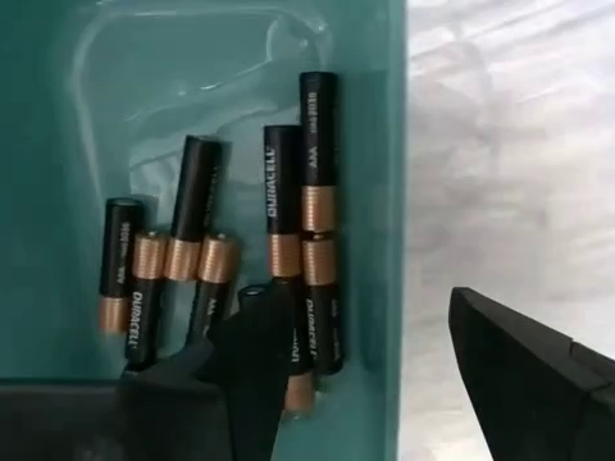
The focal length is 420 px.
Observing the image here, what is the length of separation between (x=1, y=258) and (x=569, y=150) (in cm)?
16.0

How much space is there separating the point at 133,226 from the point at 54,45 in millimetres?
56

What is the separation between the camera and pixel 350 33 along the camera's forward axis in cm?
11.3

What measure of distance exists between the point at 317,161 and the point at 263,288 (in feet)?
0.146

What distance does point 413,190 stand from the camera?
0.125 meters

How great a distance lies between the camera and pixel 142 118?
0.417 feet

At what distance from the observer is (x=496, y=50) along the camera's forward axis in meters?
0.114

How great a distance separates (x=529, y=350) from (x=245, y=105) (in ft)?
0.318

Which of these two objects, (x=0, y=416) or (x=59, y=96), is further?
(x=59, y=96)

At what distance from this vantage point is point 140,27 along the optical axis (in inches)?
4.81

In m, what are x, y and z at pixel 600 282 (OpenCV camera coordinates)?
(0.090, 0.016, 0.123)

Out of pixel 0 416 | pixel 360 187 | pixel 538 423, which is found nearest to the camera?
pixel 0 416

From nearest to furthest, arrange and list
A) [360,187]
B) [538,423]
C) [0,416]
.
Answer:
[0,416], [538,423], [360,187]

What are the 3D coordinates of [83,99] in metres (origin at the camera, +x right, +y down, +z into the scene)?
(-0.068, -0.040, 0.128)

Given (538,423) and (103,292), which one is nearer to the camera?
(538,423)

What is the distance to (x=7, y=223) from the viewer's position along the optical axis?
0.374 ft

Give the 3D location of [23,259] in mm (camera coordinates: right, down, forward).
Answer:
(-79, 8, 118)

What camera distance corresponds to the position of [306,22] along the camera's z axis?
0.116 metres

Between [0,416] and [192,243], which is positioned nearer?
[0,416]

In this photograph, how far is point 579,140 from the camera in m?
0.116

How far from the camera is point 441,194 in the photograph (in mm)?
124
